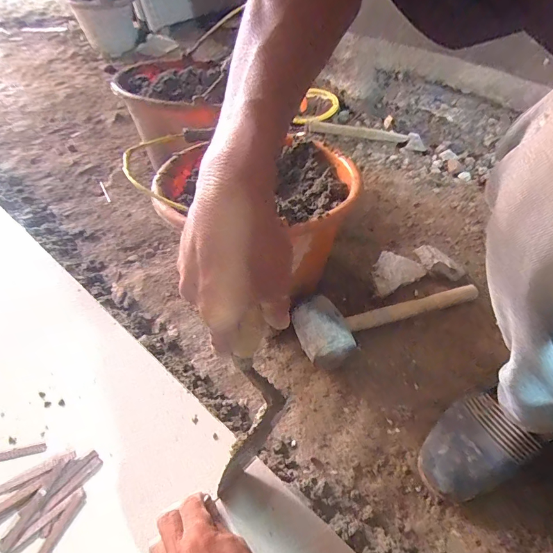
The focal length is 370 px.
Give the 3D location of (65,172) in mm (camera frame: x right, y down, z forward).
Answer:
(-514, -248, 953)

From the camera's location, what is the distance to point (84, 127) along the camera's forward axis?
115.4cm

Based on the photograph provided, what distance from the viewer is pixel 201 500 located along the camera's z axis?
0.33 metres

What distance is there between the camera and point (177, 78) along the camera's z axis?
2.587 ft

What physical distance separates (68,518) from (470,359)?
549 millimetres

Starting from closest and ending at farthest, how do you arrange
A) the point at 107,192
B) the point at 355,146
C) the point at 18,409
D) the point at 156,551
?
the point at 156,551, the point at 18,409, the point at 107,192, the point at 355,146

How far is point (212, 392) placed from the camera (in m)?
0.50

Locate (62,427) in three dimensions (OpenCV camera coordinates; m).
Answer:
(-0.256, 0.184, 0.440)

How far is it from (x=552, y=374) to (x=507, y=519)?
0.818 feet

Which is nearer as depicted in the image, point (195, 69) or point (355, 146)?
point (195, 69)

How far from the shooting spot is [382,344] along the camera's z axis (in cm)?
54.1

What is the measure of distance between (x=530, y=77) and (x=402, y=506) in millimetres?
883

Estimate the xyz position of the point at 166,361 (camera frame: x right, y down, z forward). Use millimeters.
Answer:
(-152, 123, 516)

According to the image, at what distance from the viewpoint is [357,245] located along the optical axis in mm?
718

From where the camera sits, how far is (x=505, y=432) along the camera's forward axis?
39.7cm

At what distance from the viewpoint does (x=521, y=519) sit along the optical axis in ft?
1.25

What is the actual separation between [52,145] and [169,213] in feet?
2.64

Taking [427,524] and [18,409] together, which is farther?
[18,409]

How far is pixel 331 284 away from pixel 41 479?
480 millimetres

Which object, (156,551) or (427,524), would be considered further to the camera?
(427,524)

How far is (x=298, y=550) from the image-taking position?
343mm

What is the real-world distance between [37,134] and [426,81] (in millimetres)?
1083

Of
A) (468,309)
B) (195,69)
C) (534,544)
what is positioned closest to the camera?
(534,544)
